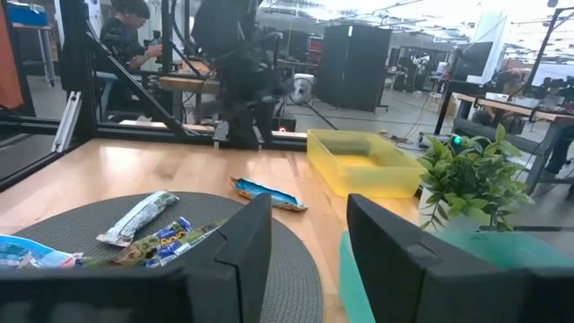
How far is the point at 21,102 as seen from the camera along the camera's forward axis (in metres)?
2.80

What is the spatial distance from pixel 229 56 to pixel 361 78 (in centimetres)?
501.6

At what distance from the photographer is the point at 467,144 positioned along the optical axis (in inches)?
16.71

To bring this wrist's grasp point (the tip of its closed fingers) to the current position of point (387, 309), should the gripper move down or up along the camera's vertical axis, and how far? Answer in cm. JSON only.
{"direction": "down", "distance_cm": 2.0}

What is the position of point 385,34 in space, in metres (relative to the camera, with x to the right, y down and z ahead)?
(1.649, -2.084, 4.809)

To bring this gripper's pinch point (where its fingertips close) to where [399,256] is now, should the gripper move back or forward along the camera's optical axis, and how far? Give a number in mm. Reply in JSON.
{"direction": "back", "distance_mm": 42}

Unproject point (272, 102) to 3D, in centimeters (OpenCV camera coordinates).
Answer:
(-2.4, -10.0, 50.7)

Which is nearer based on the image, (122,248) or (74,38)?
(122,248)

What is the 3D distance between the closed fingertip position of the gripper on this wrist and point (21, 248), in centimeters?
34.4

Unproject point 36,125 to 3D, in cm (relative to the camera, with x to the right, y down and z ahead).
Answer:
(-59.2, -8.2, 68.2)

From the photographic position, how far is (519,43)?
133.12 inches

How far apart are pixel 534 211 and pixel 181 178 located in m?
3.12

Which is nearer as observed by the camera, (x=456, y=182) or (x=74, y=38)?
(x=456, y=182)

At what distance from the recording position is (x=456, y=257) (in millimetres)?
61

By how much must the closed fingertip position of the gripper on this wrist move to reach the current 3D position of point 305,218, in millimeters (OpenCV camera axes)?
(20, 75, 354)

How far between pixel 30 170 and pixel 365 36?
5157mm

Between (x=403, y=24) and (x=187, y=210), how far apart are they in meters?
5.24

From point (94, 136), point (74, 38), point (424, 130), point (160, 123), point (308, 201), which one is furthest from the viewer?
point (424, 130)

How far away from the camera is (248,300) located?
0.213ft

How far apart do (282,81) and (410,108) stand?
4958mm

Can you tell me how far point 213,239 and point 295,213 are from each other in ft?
1.35

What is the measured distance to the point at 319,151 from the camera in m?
0.64

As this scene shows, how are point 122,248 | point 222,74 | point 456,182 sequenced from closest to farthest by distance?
point 122,248 → point 456,182 → point 222,74

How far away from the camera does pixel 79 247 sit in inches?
13.39

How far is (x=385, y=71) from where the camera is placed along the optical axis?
4.96 m

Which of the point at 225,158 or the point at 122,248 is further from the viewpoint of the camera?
the point at 225,158

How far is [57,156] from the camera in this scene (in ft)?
1.91
